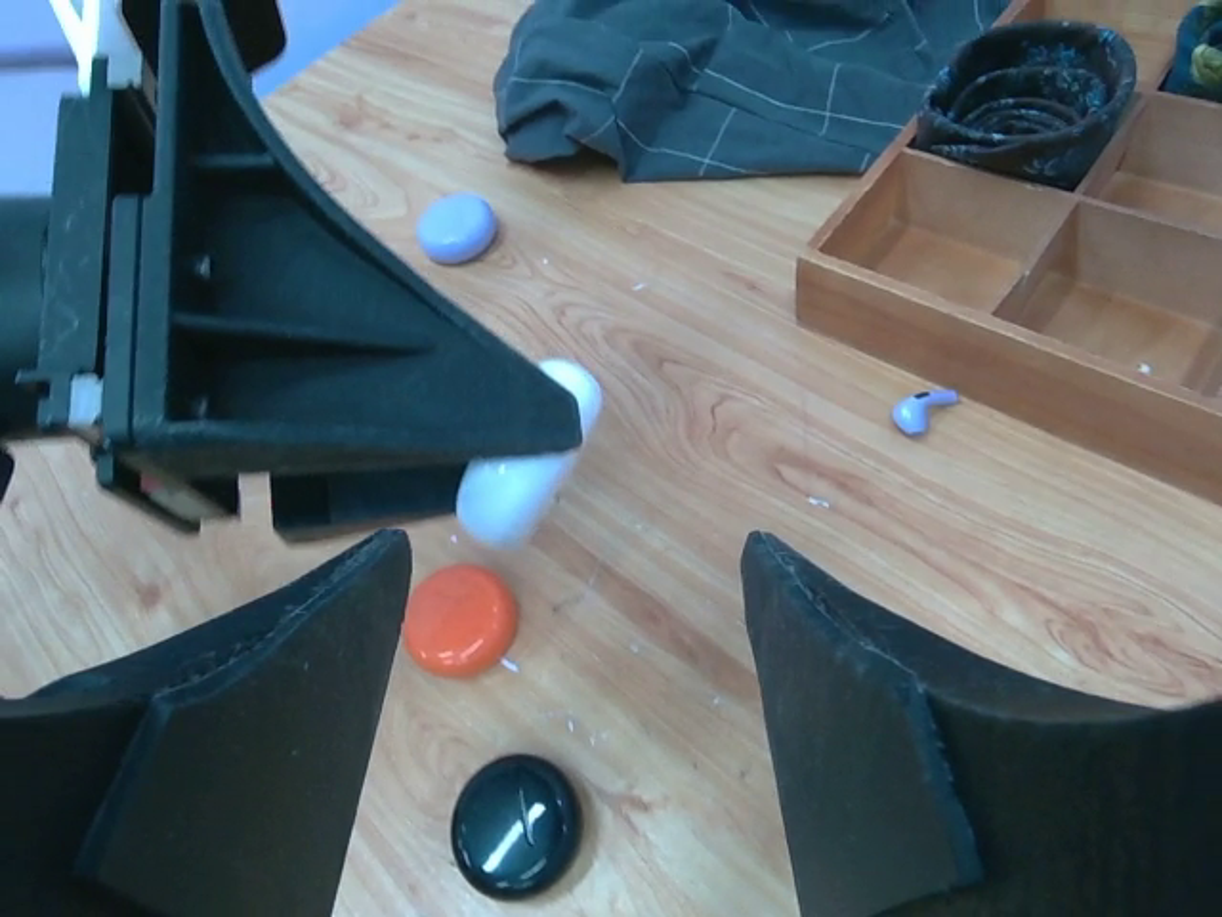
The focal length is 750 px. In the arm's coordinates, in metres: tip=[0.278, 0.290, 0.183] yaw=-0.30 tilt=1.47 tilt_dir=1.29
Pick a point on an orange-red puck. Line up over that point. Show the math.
Orange-red puck: at (461, 629)
Where the gripper would land: (670, 749)
Offset right in the picture ≈ -0.083 m
Offset up in the picture ≈ 0.046 m
Picture right, in the arm's axes = (cos(yaw), sin(yaw)) = (cos(-0.30), sin(-0.30)) = (0.955, -0.296)
Picture up, in the arm's axes = (-sin(yaw), cos(yaw)) = (0.296, 0.955)
Move = offset right · picture right + offset up · picture up = -0.083 · (0.955, -0.296) + 0.046 · (0.296, 0.955) = (-0.066, 0.068) m
Target = tip + move = (0.278, 0.290) + (-0.066, 0.068) = (0.212, 0.358) m
Length of the move = √((-0.066)² + 0.068²) = 0.095 m
Already lined up (within 0.02 m)? 0.095 ≥ 0.02, so no
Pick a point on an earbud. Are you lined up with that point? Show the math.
Earbud: at (909, 415)
Where the gripper would land: (670, 749)
Offset right in the picture ≈ 0.116 m
Offset up in the picture ≈ 0.134 m
Picture right, in the arm's axes = (cos(yaw), sin(yaw)) = (cos(-0.30), sin(-0.30)) = (0.955, -0.296)
Picture up, in the arm's axes = (-sin(yaw), cos(yaw)) = (0.296, 0.955)
Move = offset right · picture right + offset up · picture up = 0.116 · (0.955, -0.296) + 0.134 · (0.296, 0.955) = (0.150, 0.094) m
Target = tip + move = (0.278, 0.290) + (0.150, 0.094) = (0.428, 0.384) m
Length of the move = √(0.150² + 0.094²) = 0.177 m
Lined up (within 0.02 m)? 0.177 ≥ 0.02, so no
